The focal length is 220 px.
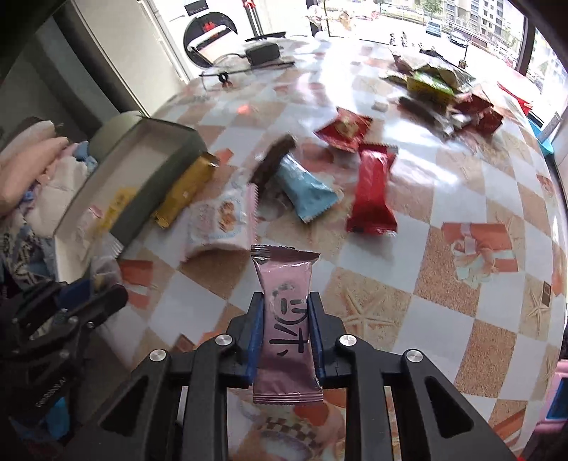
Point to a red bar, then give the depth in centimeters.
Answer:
(373, 192), 15.8 centimeters

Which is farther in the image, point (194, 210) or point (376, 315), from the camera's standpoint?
point (194, 210)

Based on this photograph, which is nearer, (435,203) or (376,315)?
(376,315)

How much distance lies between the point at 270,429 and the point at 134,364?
14.3cm

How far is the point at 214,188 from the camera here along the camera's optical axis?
0.218 m

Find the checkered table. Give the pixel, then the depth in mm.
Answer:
[391, 284], 149 mm

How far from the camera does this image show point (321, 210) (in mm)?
176

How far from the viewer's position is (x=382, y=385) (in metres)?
0.053

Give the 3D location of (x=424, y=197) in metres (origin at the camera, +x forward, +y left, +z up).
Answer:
(0.169, -0.126, 0.041)

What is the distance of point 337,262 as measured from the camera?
164mm

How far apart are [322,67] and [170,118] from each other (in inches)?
11.50

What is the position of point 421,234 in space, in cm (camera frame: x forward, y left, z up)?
(15.8, -11.3, 0.7)

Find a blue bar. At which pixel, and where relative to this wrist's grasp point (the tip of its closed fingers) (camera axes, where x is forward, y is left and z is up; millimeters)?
[304,188], offset (49, -14, 82)

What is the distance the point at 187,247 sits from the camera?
183mm

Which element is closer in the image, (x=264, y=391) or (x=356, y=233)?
(x=264, y=391)

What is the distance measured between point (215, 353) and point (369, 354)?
5.6cm

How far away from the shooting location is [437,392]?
4.7 cm

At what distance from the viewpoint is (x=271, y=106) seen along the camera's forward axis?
26.2cm

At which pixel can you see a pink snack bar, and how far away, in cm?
(286, 326), 10.8 cm

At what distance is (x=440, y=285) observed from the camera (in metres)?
0.139

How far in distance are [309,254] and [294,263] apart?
11mm
